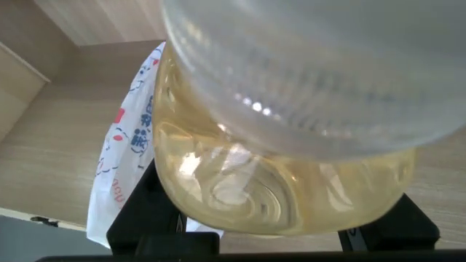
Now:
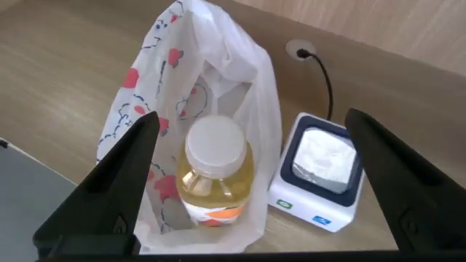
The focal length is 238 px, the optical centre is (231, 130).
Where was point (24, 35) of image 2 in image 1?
[40, 132]
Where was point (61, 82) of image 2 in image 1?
[80, 158]
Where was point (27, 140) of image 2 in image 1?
[71, 213]
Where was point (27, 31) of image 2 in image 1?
[41, 128]
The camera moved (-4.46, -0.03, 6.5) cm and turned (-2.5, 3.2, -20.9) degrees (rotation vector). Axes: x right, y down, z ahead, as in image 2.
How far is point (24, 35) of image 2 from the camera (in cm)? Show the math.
Same point in image 1: (40, 132)
Lens distortion: small
Without the rotation = (40, 132) rotated by (2.5, -3.2, 20.9) degrees = (31, 47)
Shift in y = 47 - 35 = 12 px
Pixels from centre = 47 - 130 = -83 px
Depth = (focal length * move down - pixels from centre * move ahead) / shift = (238 * (-0.03) - (-83) * 6.5) / 12 = (-7.14 - (-539.5)) / 12 = 532.36 / 12 = 44.4 cm
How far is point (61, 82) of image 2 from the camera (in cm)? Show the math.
Same point in image 1: (80, 158)
Lens distortion: small
Without the rotation = (80, 158) rotated by (2.5, -3.2, 20.9) degrees = (63, 88)
Shift in y = 88 - 82 = 6 px, too small to triangulate
Depth by eye ~ 37.9 cm
